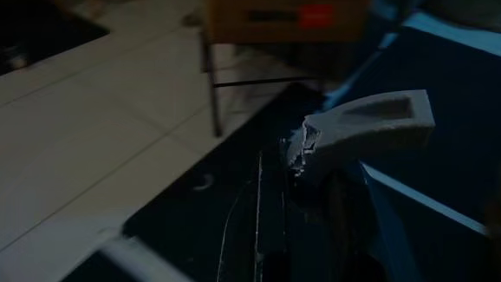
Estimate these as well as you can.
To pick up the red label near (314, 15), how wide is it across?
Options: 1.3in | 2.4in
2.4in
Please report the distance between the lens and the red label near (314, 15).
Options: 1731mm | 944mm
944mm
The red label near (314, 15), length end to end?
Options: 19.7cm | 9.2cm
9.2cm
